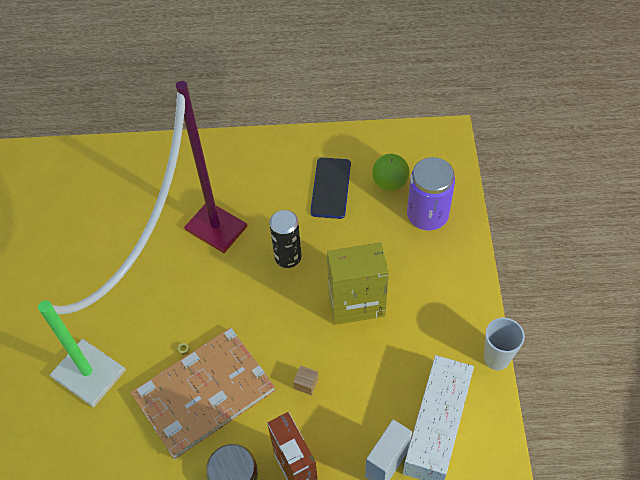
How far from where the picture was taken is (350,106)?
2896 millimetres

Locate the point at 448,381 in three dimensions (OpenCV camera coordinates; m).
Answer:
(0.220, 0.242, 1.474)

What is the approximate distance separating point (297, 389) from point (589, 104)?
1.777 meters

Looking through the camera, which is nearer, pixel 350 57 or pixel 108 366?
pixel 108 366

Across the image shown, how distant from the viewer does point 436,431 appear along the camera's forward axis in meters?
1.428

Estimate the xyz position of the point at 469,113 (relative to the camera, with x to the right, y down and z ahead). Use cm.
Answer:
(49.7, -42.1, 286.5)

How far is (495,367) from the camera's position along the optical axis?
154.5cm

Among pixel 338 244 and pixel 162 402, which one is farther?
pixel 338 244

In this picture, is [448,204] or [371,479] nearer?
[371,479]

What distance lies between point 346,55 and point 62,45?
1018 millimetres

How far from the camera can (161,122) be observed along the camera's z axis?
9.460 feet

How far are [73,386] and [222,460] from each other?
0.315 metres

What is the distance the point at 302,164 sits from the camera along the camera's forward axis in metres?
1.814

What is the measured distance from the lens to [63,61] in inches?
119.81

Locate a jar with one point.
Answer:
(430, 193)

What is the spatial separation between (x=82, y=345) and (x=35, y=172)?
0.441 metres

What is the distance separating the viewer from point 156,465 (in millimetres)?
1483

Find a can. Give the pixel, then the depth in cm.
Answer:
[285, 238], 158.4 cm

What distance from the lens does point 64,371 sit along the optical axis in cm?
156.5
